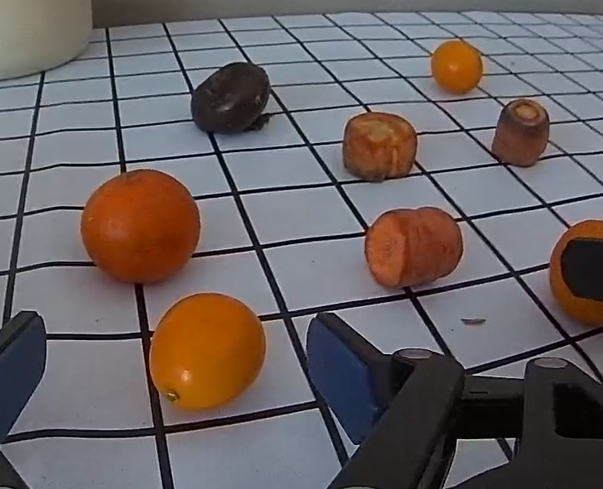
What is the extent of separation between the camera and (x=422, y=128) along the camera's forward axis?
337 millimetres

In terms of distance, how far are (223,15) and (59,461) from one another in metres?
0.458

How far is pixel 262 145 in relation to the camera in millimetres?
310

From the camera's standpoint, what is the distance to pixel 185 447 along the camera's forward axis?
0.528 ft

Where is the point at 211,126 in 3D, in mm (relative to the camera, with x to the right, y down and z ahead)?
(-45, -60, 308)

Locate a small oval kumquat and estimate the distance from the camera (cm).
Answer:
(206, 351), 16.2 cm

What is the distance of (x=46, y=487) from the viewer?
0.144m

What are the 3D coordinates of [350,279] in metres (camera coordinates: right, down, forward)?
(0.018, 0.013, 0.228)

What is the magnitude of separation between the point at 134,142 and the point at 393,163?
0.130m

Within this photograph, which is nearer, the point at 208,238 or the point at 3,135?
the point at 208,238

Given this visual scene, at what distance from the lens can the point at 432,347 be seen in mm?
201

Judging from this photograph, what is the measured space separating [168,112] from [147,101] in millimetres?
20

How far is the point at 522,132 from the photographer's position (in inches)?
11.67

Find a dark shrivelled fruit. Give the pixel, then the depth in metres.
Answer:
(231, 98), 0.303 metres

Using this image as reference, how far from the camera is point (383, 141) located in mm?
279

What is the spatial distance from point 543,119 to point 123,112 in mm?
228

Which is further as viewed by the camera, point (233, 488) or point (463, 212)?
point (463, 212)

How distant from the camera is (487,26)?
52.3cm

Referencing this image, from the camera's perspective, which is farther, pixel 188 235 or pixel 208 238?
pixel 208 238
